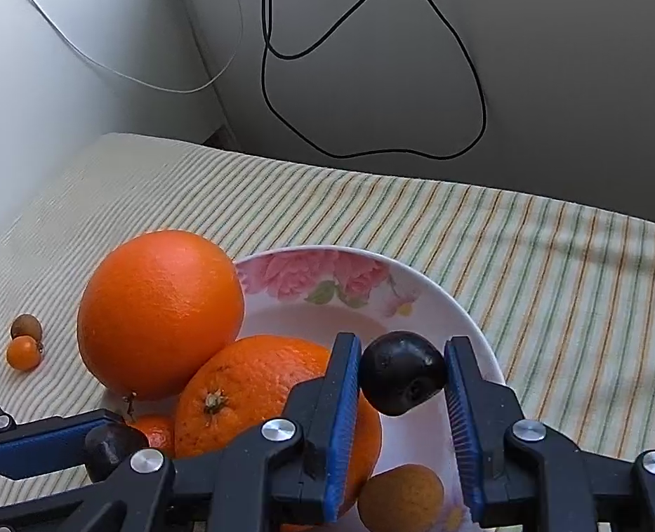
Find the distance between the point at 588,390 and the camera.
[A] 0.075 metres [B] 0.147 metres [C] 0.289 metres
B
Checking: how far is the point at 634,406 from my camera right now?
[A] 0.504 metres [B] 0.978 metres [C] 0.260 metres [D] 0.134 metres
D
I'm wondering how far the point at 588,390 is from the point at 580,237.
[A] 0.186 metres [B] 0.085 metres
B
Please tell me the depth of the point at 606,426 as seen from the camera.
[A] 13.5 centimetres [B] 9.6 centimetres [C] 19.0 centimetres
A
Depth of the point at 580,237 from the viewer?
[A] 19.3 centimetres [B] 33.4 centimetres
A
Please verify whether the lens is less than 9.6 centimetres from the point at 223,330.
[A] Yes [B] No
B
